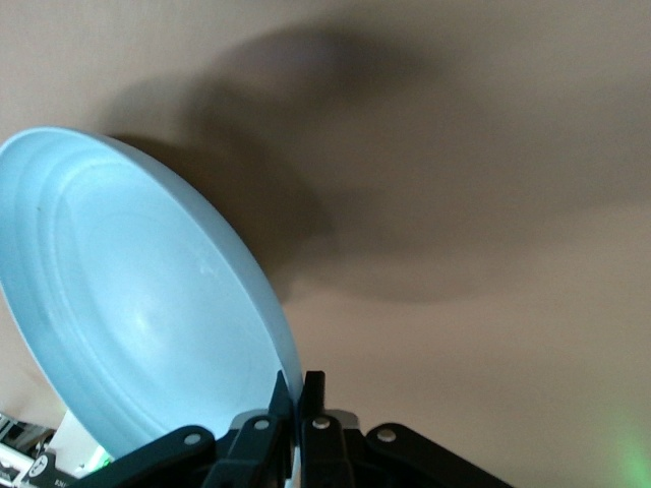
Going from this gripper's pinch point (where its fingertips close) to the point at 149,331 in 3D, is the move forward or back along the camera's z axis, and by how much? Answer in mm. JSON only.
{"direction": "forward", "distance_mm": 36}

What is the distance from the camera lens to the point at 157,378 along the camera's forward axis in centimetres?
20.7

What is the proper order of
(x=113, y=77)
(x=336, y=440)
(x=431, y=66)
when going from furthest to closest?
(x=113, y=77) → (x=431, y=66) → (x=336, y=440)

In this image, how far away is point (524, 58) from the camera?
0.168m

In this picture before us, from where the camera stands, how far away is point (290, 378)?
0.465ft

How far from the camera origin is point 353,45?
7.24 inches

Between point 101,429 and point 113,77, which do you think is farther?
point 113,77

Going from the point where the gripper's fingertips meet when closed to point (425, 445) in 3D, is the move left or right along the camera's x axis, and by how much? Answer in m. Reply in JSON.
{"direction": "right", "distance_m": 0.037}

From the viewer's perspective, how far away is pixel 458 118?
7.61 inches

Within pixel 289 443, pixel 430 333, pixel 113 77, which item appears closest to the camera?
pixel 289 443

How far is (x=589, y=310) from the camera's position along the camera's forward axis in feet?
0.826

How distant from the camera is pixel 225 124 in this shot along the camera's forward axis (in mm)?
235

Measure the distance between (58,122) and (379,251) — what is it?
0.794 feet

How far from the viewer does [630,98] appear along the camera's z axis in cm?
16.6

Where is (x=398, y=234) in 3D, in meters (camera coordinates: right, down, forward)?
(0.045, -0.007, 0.255)

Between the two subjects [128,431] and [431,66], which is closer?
[431,66]

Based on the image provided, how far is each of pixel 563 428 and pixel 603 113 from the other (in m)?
0.303

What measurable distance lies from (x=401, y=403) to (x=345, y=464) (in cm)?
33.8

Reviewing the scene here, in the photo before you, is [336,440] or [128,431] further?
[128,431]

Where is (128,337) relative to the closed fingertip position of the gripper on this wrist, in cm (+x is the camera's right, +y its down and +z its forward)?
(-9.4, -1.2, 4.1)

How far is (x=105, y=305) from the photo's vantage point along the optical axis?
0.201 m

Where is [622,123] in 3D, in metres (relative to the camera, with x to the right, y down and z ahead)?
(0.131, -0.054, 0.174)

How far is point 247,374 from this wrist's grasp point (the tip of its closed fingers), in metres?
0.029

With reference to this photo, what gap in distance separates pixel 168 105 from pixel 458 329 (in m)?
0.256

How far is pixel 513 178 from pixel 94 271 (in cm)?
21.8

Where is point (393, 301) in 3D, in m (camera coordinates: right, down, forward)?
(0.050, 0.043, 0.302)

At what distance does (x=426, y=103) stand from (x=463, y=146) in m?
0.030
